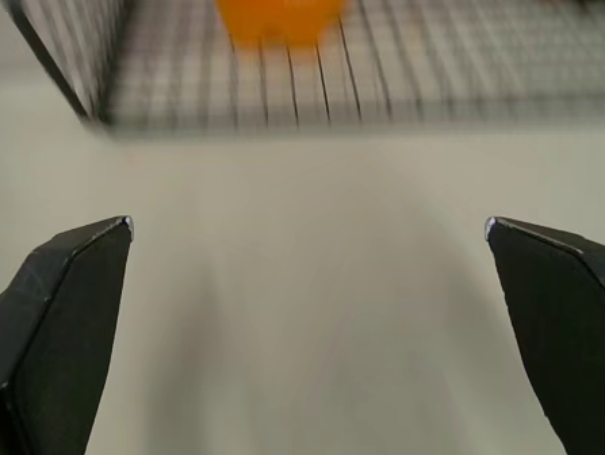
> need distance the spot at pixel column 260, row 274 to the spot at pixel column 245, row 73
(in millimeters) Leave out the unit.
107
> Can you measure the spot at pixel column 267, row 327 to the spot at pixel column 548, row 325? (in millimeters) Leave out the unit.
99
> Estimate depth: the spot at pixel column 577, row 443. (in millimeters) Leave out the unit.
80
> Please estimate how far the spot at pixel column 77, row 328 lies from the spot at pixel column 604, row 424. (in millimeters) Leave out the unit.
73
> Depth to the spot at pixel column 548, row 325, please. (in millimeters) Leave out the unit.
87
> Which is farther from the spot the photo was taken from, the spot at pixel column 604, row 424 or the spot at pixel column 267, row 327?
spot at pixel column 267, row 327
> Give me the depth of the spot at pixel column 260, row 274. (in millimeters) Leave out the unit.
184
